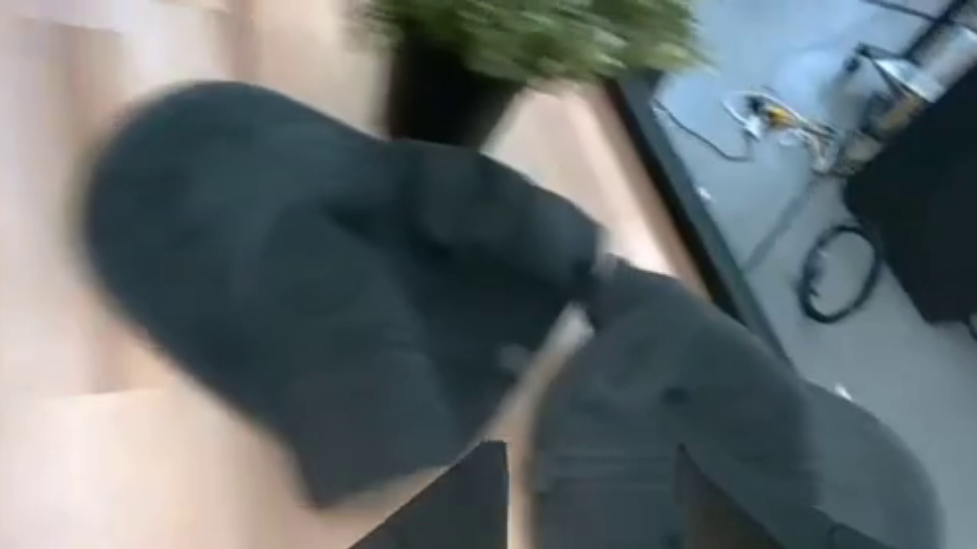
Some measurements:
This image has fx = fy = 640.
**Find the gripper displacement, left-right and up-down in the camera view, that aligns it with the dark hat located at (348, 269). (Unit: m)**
0.086 metres left, 0.000 metres up.

